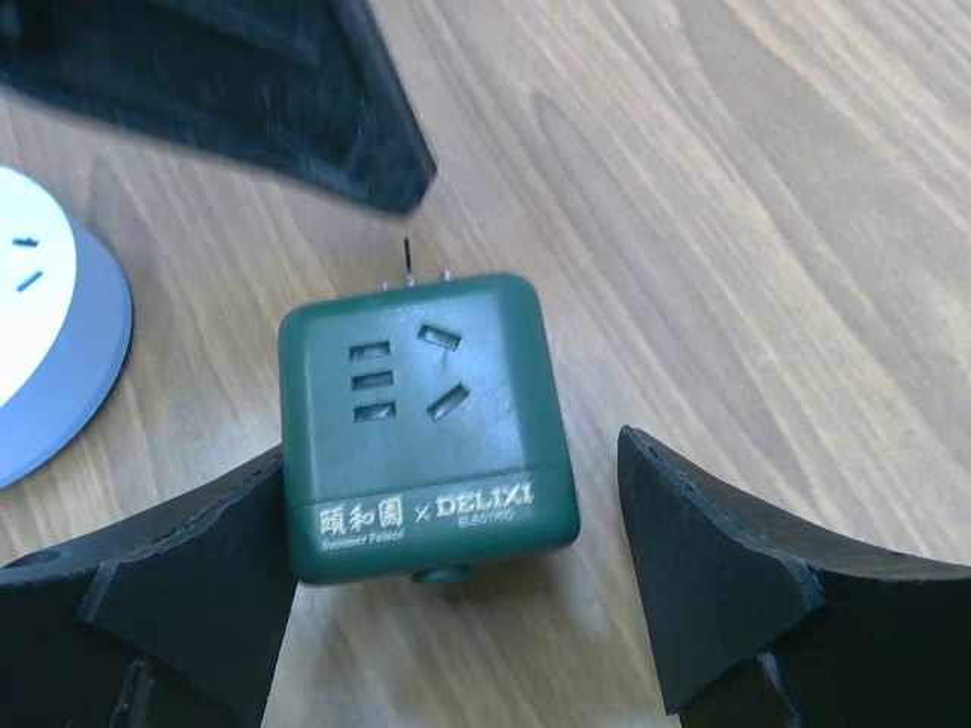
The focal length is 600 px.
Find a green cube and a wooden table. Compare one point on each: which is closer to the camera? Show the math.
Green cube: pixel (421, 410), depth ≈ 11.6 cm
Wooden table: pixel (789, 196), depth ≈ 19.0 cm
Depths: 11.6 < 19.0
Answer: green cube
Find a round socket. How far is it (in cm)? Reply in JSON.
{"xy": [46, 349], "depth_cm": 15.5}
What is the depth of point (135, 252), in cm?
19.8
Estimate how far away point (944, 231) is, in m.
0.182
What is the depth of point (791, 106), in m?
0.200
